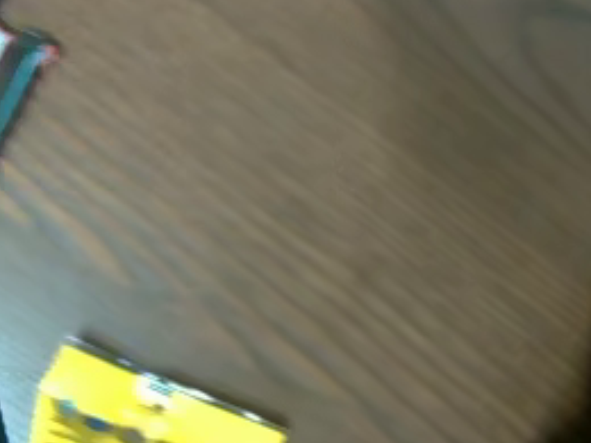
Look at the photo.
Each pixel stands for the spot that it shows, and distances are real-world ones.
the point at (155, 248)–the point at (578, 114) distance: 25.2 centimeters.
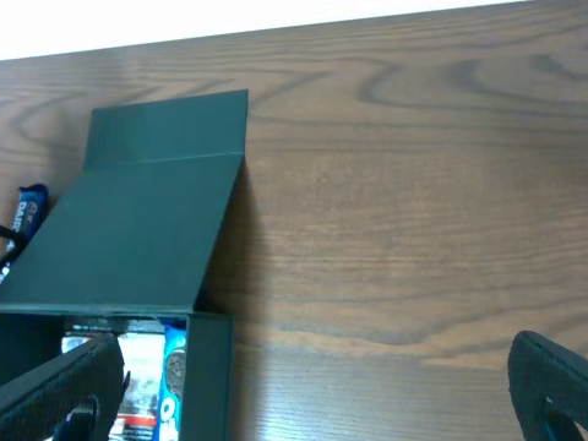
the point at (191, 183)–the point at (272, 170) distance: 8.3 centimeters.
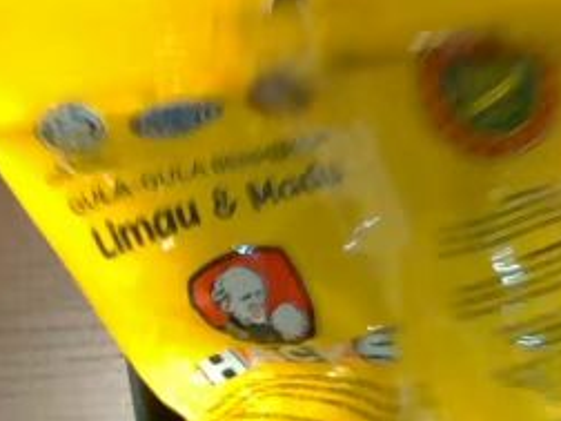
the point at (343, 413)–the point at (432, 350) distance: 1.9 centimeters.
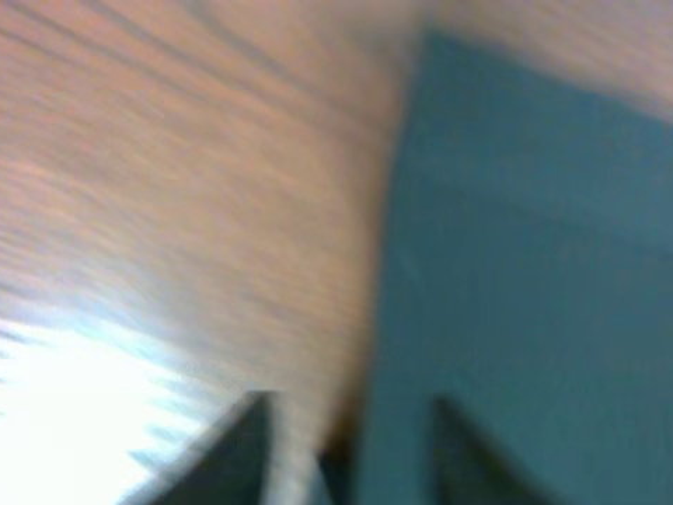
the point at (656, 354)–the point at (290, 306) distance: 20.6 centimeters.
